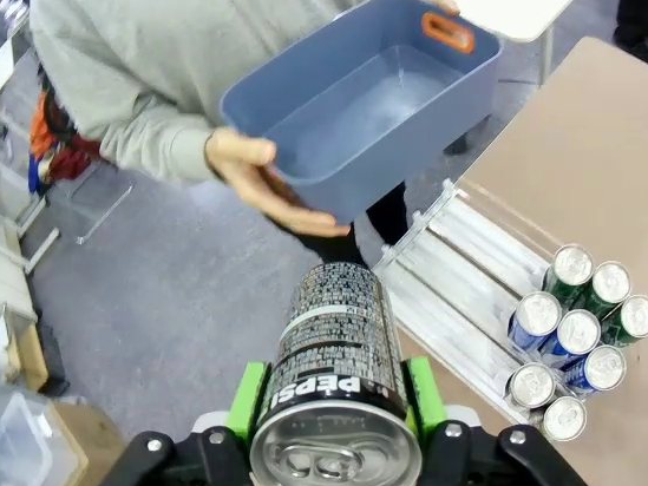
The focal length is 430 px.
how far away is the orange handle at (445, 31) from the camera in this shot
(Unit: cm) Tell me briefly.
Looks like 47.5 centimeters.
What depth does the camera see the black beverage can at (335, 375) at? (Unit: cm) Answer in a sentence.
It's 11.1 centimeters away.
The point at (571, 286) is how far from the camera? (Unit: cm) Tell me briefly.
Looks like 43.4 centimeters.
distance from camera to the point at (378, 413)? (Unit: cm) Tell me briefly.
About 10.0 centimeters from the camera.
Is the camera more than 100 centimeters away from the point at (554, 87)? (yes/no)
no
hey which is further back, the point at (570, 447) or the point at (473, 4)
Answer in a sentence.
It's the point at (473, 4).
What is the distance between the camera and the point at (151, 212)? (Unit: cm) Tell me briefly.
Roughly 216.1 centimeters from the viewpoint.
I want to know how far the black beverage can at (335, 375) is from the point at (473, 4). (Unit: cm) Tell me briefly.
Around 103.9 centimeters.
